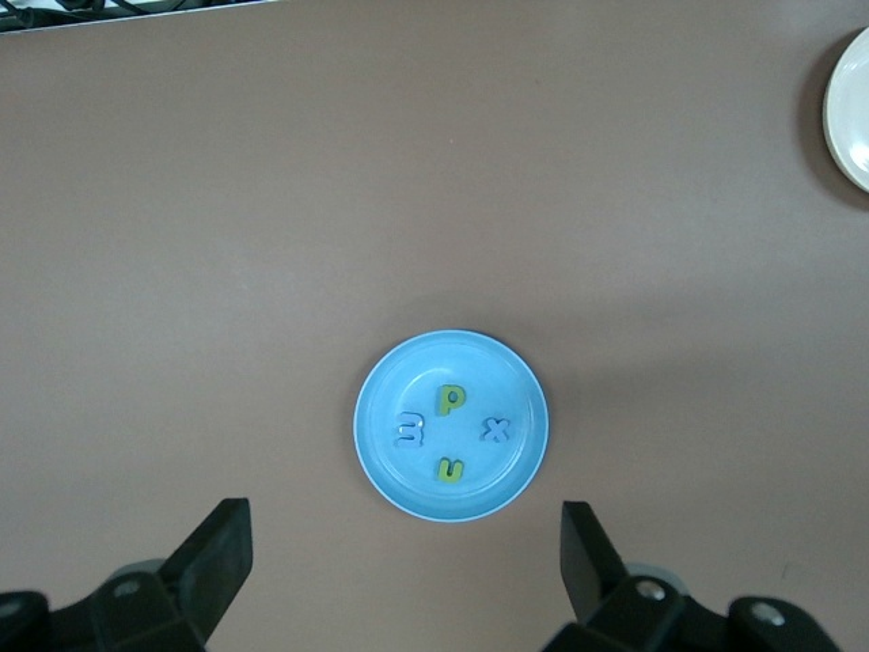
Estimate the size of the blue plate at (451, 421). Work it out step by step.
True span ≈ 19.9 cm
Edge pixels: (355, 425), (547, 425)
Span in the image = 547 - 355 = 192 px
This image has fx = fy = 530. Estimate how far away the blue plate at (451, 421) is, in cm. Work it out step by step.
Distance from the camera = focal length × true span / span in the image = 530 × 19.9 / 192 = 54.9 cm
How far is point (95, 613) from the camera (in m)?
0.098
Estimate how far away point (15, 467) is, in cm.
55.4
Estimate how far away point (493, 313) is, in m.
0.564
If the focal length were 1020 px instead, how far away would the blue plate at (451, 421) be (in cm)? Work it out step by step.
Distance from the camera = focal length × true span / span in the image = 1020 × 19.9 / 192 = 105.7 cm
